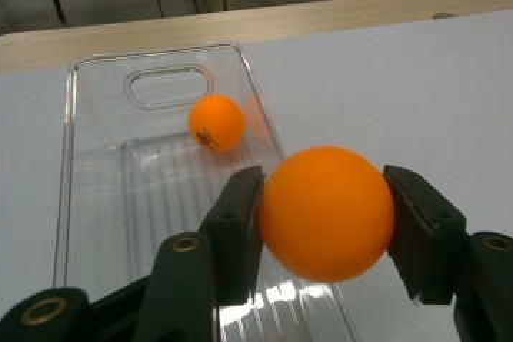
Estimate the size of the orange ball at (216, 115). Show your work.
True size: about 3.8 cm
Endpoints: (216, 96), (216, 150)
Size in the image = 150 - 96 = 54 px
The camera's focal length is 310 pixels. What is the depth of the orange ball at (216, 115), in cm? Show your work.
Distance = focal length * true size / size in the image = 310 * 3.8 / 54 = 21.8 cm
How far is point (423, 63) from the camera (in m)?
0.334
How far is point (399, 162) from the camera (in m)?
0.255
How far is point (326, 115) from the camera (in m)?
0.278
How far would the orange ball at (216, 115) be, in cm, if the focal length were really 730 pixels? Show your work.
Distance = focal length * true size / size in the image = 730 * 3.8 / 54 = 51.4 cm
